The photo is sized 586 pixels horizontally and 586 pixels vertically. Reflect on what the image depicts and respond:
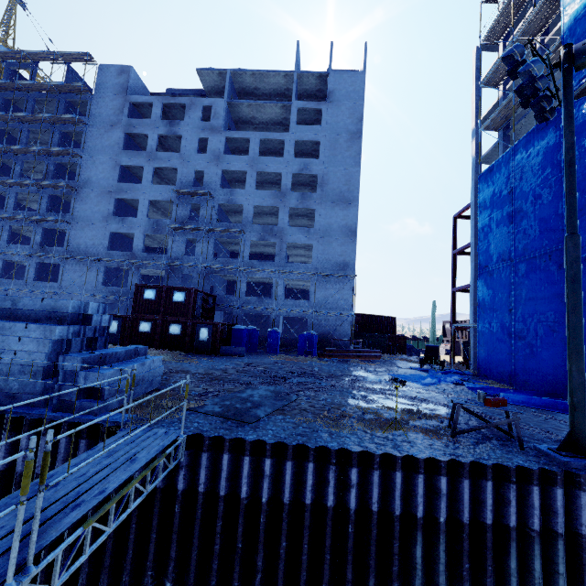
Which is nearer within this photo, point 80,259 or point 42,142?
point 80,259

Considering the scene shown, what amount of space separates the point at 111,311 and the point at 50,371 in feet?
99.3

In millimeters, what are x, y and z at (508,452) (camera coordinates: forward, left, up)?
(7449, -5482, -4062)

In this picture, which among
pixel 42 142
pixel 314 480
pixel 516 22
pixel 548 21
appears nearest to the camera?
pixel 314 480

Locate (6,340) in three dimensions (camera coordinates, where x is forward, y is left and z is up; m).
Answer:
(8.18, 7.99, -1.32)

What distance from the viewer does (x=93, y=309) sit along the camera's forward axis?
974 cm

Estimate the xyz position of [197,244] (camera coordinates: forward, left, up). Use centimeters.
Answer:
(3241, 1058, 542)

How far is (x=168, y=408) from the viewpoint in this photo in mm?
8672

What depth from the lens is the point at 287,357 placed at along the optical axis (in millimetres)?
23797

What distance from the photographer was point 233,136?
1326 inches

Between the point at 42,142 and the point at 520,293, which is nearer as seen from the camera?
the point at 520,293

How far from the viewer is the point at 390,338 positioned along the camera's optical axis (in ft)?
121

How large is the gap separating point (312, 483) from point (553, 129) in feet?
72.0

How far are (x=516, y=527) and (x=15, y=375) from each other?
13.0 m

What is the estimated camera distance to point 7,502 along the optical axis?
409 centimetres

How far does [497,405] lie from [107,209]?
38928 millimetres

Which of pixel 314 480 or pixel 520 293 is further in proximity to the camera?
pixel 520 293

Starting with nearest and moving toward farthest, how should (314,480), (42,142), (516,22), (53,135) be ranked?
(314,480), (516,22), (53,135), (42,142)

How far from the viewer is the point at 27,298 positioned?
895 centimetres

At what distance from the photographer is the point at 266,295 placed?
3947 centimetres

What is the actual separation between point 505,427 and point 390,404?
3.70 m

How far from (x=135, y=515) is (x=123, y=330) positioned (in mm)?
19594

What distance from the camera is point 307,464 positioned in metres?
6.80
